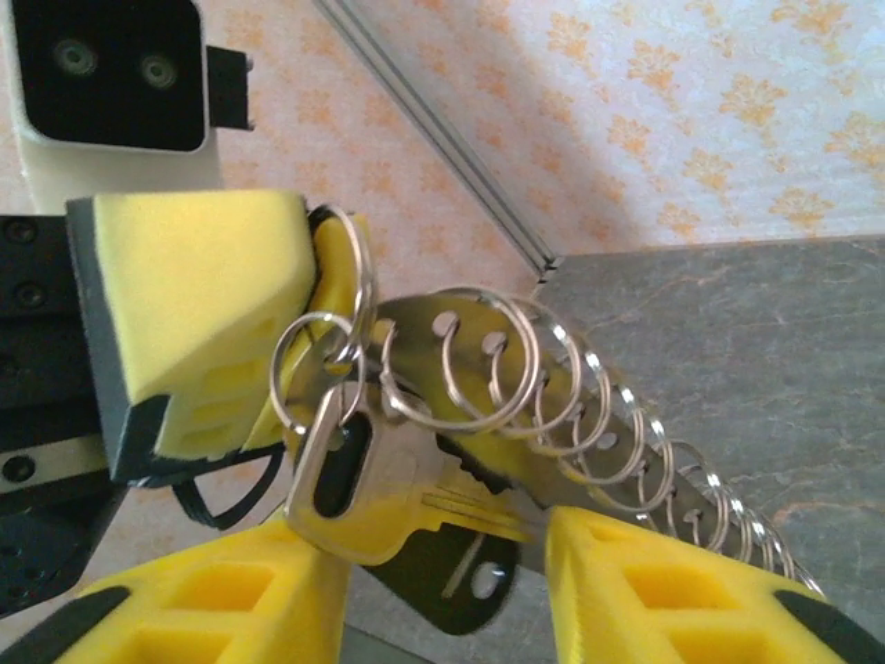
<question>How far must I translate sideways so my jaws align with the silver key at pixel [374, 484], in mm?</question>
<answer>12 millimeters left.</answer>
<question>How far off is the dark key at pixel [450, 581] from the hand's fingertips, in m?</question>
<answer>0.009 meters.</answer>
